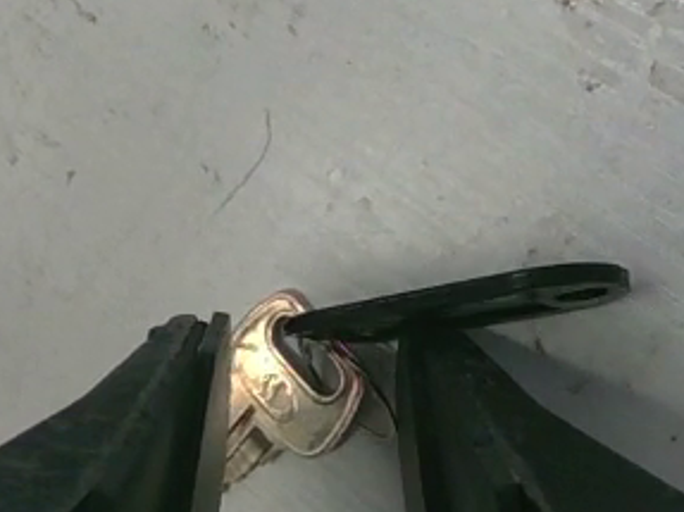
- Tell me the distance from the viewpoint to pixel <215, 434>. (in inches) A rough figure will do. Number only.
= 5
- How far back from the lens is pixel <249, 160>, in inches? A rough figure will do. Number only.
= 6
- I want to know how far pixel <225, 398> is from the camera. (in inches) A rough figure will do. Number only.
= 6
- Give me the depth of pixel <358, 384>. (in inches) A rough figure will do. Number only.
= 6
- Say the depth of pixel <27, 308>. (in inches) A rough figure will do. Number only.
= 8
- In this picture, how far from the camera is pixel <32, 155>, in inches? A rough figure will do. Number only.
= 7
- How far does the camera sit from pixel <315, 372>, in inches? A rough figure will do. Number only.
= 6
